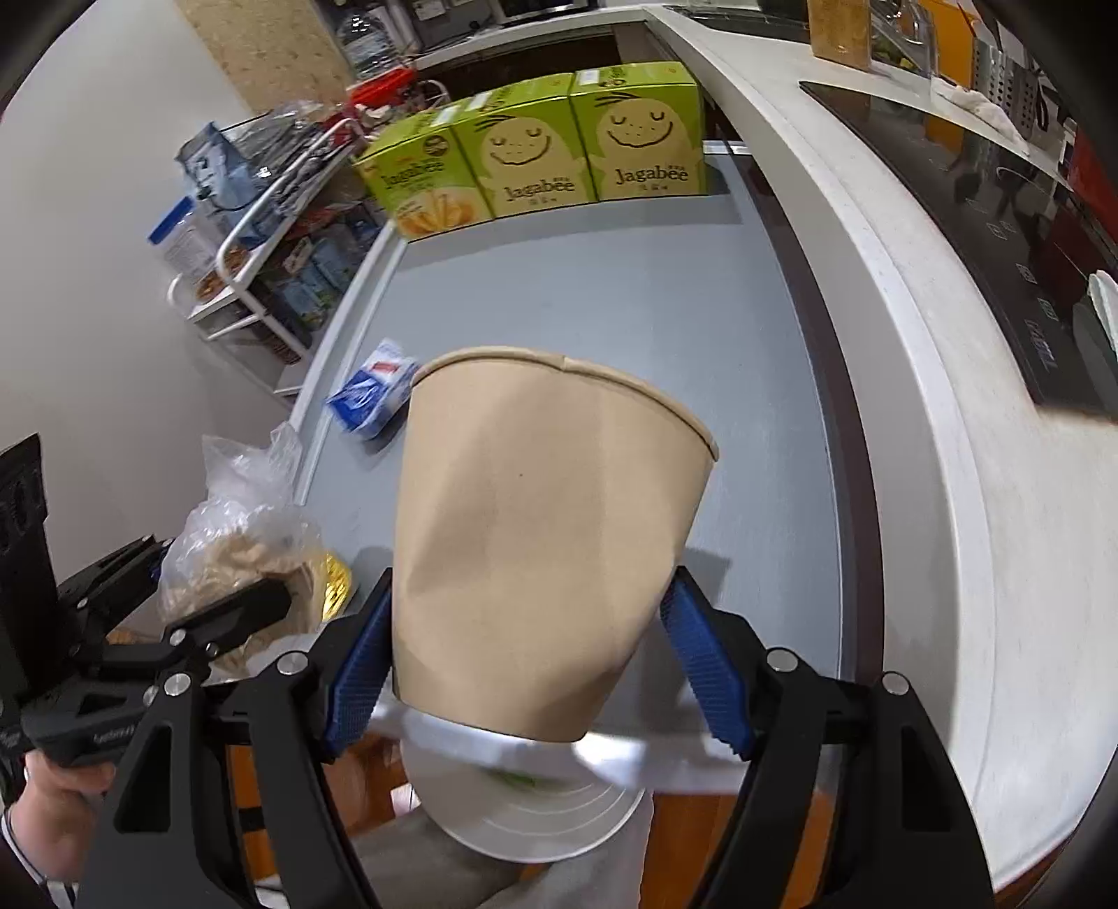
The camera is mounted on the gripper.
Prompt: A person stands in front of the camera, facing it. Which of their hands, left or right, is nearer to the blue-and-white tissue pack?
Response: right

Prompt: Is it true that the blue-and-white tissue pack is closer to the camera than the paper cup?
Response: no

Prompt: To tow the blue-and-white tissue pack further from the centre of the photo, which side of it should the rope be tied to, left or right?
Response: left

Prompt: Comparing closeness to the camera, which of these claims is accurate: the blue-and-white tissue pack is nearer or the paper cup is nearer?
Response: the paper cup is nearer

